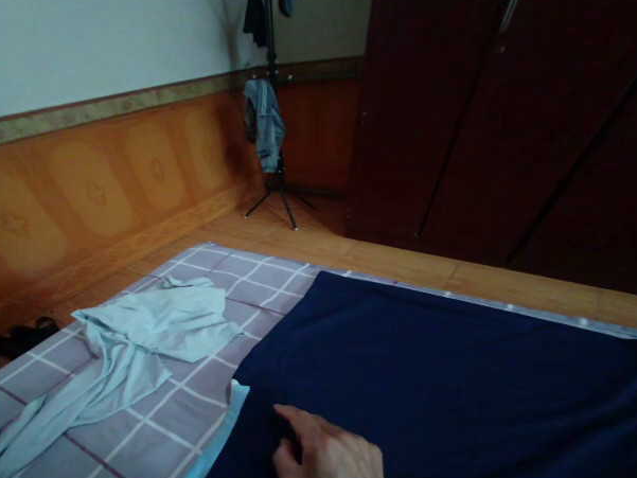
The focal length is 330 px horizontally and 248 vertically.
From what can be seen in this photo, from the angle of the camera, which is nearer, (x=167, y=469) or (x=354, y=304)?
(x=167, y=469)

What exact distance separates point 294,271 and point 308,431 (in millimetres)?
349

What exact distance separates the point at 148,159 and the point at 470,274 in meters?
1.671

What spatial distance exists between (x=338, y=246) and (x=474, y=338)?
142.7cm

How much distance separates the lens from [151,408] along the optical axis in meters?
0.309

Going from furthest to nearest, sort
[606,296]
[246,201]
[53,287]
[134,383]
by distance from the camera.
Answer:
[246,201]
[606,296]
[53,287]
[134,383]

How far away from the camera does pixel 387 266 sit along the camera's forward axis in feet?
5.391

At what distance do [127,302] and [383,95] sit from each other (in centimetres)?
133.8

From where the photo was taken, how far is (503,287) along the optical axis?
1570 millimetres

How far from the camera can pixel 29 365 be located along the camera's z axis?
0.351m

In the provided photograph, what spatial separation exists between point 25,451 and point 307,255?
1488 millimetres

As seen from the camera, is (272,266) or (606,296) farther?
(606,296)

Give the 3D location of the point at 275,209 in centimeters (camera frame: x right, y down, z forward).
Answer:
(-27.6, -23.8, 215.9)

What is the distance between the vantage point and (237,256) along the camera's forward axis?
0.601 metres

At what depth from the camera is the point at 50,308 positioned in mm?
1307

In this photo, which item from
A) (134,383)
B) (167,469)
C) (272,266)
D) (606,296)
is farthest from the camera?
(606,296)

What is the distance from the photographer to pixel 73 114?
4.026 ft

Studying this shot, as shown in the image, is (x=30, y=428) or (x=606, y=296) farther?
(x=606, y=296)

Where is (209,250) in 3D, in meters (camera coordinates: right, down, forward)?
(-0.208, 0.027, 0.618)

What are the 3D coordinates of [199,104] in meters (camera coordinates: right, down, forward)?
(-0.614, -0.899, 1.776)

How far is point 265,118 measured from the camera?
163.1 centimetres

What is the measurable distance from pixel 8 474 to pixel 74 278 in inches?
57.24

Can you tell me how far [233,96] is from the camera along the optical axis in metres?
1.991
